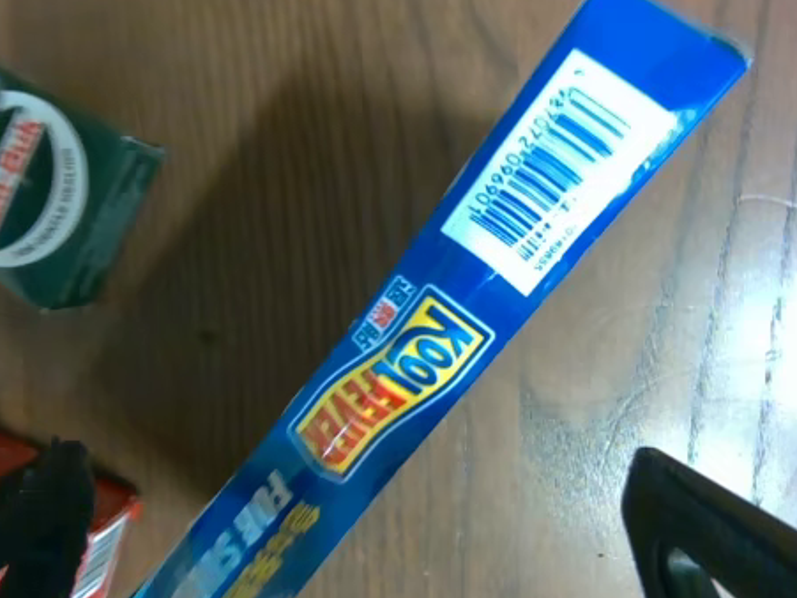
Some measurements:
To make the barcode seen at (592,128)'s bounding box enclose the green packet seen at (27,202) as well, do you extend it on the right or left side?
Left
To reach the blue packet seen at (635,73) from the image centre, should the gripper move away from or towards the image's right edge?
Towards
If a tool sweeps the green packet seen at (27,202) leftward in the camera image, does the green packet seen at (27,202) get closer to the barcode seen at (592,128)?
No
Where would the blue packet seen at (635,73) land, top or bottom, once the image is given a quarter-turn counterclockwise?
Top
